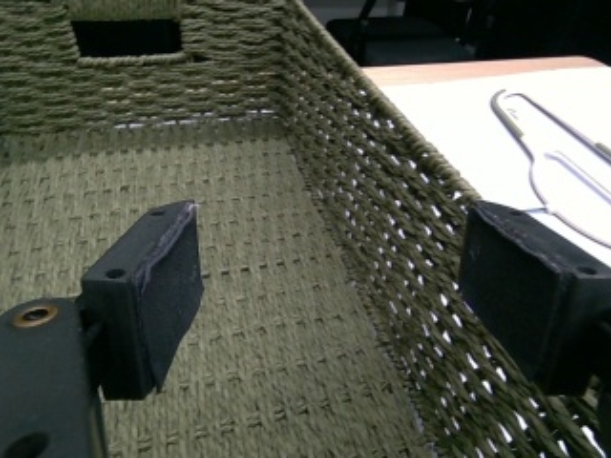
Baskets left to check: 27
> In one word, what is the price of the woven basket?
Unknown
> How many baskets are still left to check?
There are 27 baskets left to check.
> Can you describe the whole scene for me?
Two dark gripper fingers are positioned over a greenish-brown woven basket that looks empty. To the right of the basket is a white surface with a wood-coloured edge, and a thin grey and white object with curved parts rests on it. The background behind the table is dark.
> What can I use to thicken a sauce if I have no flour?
Cornstarch mixed with cold water
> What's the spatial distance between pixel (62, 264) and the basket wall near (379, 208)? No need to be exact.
20 centimeters
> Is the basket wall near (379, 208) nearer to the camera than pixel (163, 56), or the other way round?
The basket wall near (379, 208)
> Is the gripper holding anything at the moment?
No, there is nothing held between its two dark fingers.
